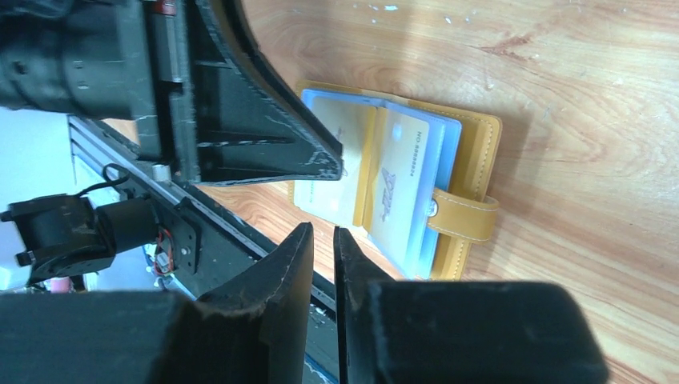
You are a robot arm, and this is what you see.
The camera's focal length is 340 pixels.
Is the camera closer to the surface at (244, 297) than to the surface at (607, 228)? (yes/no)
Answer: Yes
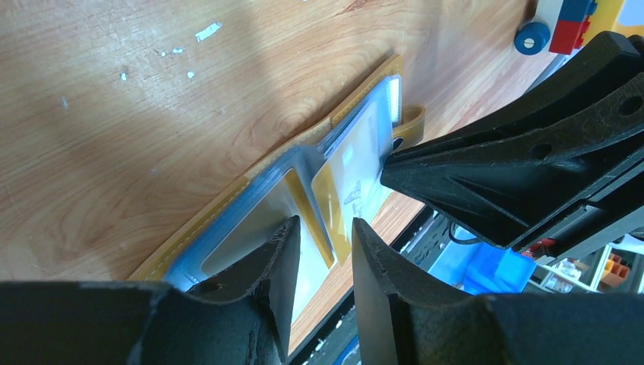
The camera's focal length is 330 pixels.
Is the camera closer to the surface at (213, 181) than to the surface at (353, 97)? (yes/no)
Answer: Yes
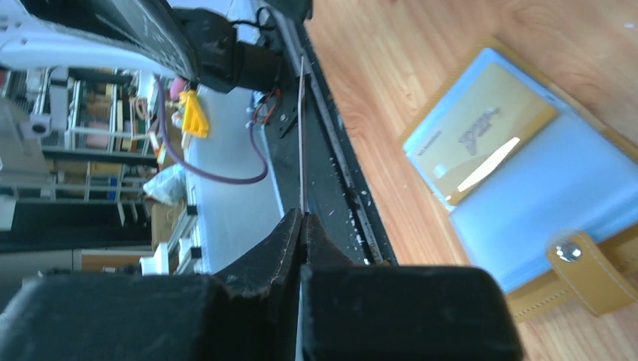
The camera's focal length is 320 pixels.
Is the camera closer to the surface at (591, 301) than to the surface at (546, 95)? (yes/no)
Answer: Yes
